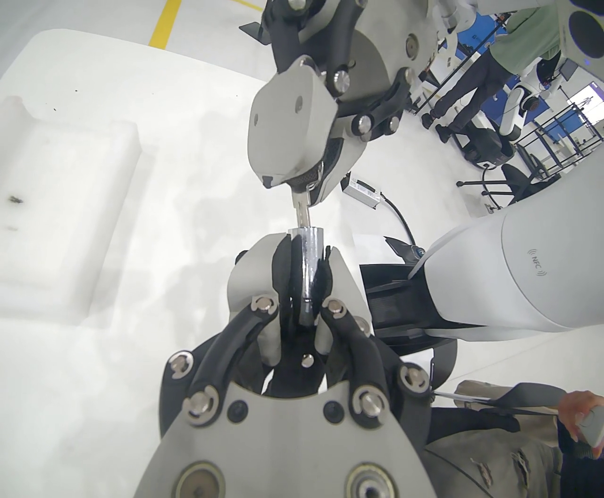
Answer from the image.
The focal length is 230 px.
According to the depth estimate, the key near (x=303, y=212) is 11.8 cm from the camera.
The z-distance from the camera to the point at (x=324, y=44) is 8.4 cm.
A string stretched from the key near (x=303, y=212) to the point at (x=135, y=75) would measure 49.6 cm.
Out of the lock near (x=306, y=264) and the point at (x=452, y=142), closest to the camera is the lock near (x=306, y=264).
